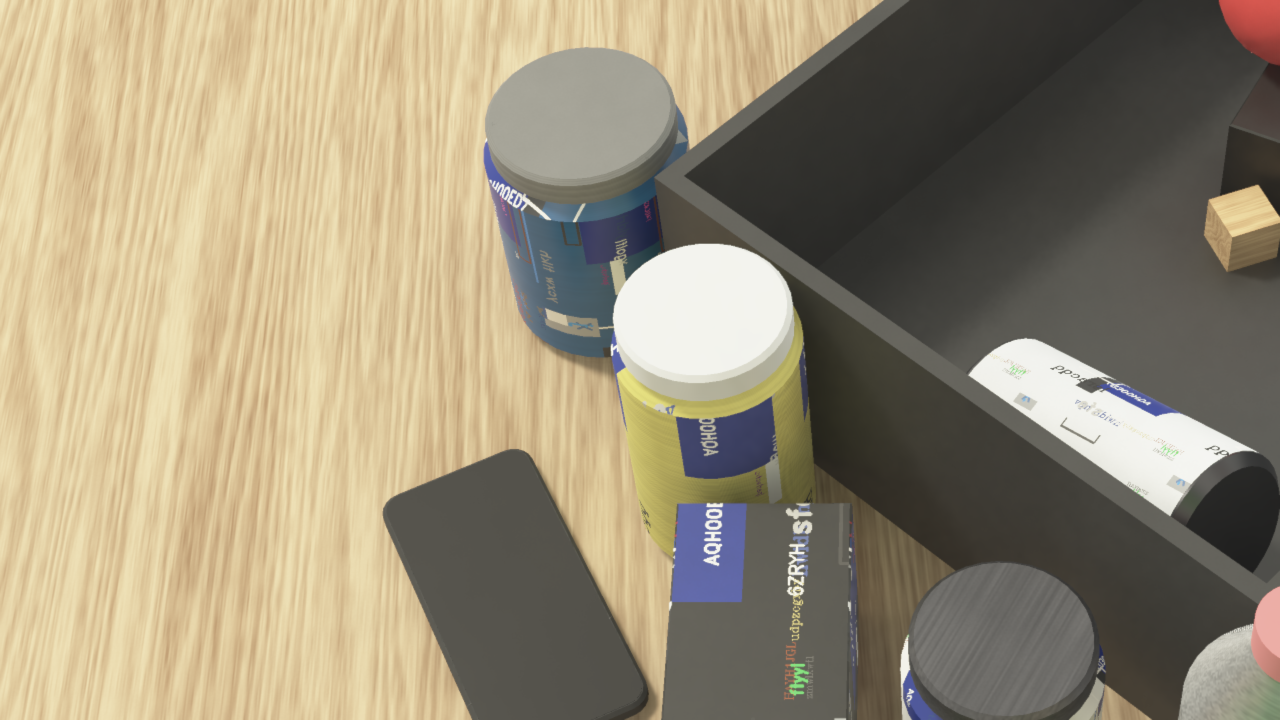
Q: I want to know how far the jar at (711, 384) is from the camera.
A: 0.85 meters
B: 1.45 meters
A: A
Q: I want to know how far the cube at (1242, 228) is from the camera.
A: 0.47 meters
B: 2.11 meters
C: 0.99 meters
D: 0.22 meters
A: C
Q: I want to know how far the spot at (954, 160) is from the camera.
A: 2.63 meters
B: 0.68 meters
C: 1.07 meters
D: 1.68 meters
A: C
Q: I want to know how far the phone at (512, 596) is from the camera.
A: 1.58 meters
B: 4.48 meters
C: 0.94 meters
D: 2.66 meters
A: C
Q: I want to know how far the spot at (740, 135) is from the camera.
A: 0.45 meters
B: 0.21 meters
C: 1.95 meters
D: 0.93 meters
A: D
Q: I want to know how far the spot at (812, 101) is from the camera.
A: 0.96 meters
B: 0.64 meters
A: A
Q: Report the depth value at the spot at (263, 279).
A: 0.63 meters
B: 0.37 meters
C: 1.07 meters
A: C
